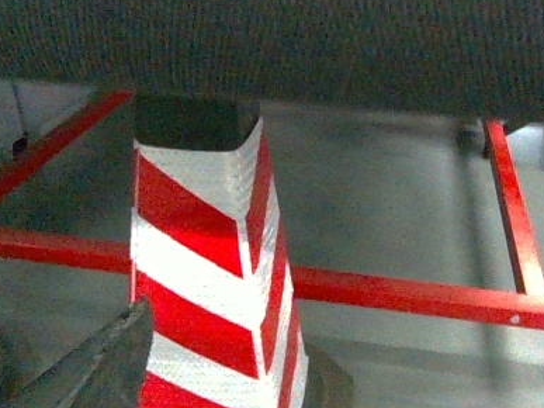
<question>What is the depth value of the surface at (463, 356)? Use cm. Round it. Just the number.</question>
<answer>99</answer>
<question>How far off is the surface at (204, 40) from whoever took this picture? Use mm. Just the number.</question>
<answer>122</answer>
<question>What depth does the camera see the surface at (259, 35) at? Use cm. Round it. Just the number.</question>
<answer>12</answer>
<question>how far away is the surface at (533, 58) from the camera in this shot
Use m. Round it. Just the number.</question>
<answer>0.11</answer>
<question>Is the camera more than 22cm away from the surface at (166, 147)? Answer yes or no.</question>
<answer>Yes</answer>
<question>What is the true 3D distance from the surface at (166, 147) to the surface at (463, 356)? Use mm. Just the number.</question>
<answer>711</answer>
